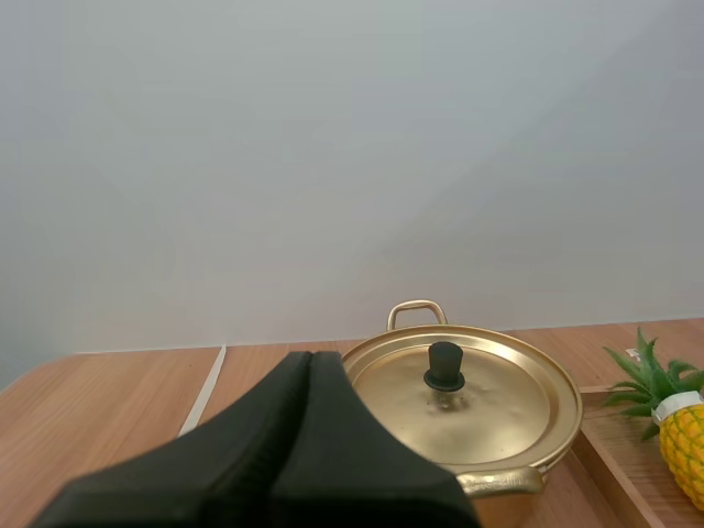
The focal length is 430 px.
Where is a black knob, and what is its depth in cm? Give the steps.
Position in the image: (443, 376)
Endpoints: (444, 342), (444, 391)
Size in pixels = 391 - 342 = 49 px
True size: about 3.2 cm
Distance = focal length * true size / size in pixels = 430 * 3.2 / 49 = 28.1 cm
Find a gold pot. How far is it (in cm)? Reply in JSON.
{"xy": [497, 418], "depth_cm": 26.3}
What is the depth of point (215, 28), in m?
0.40
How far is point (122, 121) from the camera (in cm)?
42.5
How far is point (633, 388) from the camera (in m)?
0.35
